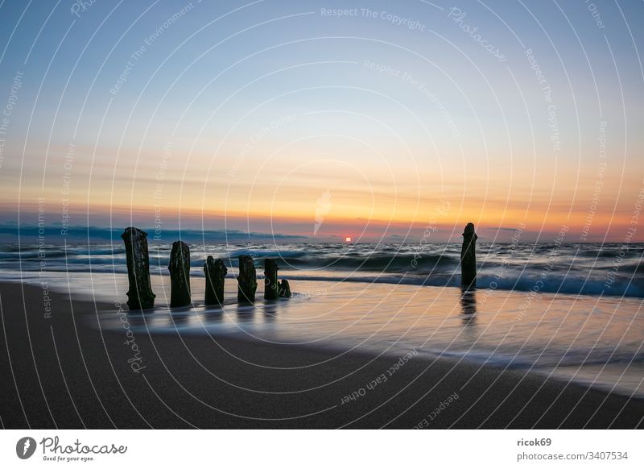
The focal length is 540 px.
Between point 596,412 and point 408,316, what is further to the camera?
point 408,316

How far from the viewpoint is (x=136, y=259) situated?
14.4 m

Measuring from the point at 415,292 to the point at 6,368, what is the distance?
17205 millimetres

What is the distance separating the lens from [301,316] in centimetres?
1484

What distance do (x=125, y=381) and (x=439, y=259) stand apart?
36.5 meters

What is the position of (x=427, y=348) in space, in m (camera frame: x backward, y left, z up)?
(-10.40, -2.03, -2.20)

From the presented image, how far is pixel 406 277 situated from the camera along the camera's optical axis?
32.3 meters

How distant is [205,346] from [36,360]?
291cm

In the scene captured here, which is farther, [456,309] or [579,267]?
[579,267]

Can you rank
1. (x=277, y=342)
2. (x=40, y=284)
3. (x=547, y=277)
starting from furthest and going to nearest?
(x=547, y=277)
(x=40, y=284)
(x=277, y=342)

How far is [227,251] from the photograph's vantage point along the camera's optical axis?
70.3 metres

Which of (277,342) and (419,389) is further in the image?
(277,342)

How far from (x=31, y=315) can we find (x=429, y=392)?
38.0ft

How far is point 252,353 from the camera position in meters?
9.79

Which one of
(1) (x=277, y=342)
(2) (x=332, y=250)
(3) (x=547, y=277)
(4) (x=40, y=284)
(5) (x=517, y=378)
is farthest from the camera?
(2) (x=332, y=250)

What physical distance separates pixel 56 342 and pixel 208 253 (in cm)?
4982

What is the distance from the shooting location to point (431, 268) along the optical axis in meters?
36.9

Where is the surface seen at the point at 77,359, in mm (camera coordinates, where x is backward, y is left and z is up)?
(-8883, 4033, -2066)

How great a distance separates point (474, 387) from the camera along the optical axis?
7.58 metres

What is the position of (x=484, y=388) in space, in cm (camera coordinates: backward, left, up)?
(-755, -227, -215)

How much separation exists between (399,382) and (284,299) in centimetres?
1137

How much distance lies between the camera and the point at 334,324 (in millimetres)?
13492

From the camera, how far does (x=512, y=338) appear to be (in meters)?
11.8
